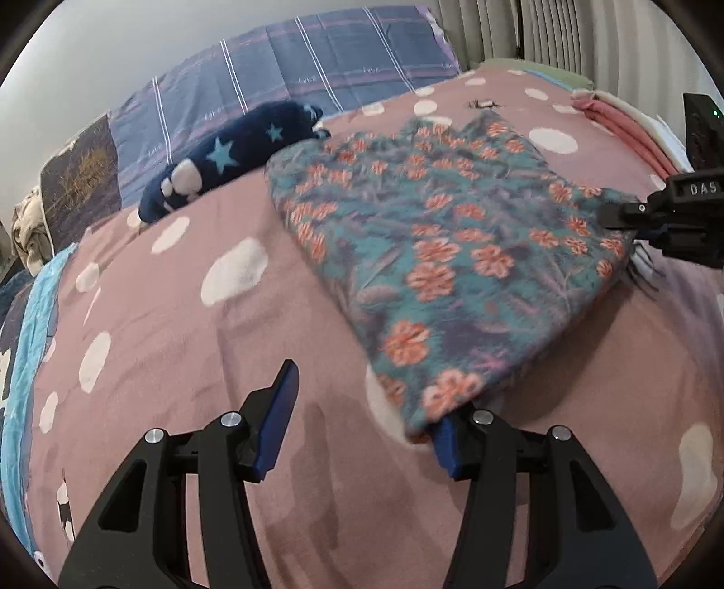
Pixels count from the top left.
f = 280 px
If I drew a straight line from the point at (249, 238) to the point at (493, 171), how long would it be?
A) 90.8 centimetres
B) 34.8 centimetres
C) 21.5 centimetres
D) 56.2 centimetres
C)

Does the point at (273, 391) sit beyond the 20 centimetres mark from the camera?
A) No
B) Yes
A)

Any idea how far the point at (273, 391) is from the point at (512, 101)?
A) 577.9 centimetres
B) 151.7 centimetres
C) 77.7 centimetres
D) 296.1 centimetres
C)

